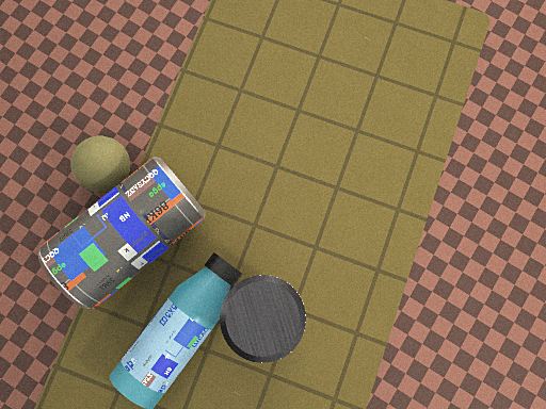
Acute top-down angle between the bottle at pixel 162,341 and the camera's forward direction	40 deg
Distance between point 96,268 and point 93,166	9cm
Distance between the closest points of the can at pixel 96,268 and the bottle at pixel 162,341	3cm
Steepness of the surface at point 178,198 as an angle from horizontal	27 deg
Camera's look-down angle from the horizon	79 deg
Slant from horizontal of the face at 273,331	0 deg
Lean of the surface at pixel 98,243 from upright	83 deg
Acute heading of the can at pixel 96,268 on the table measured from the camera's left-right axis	40 deg
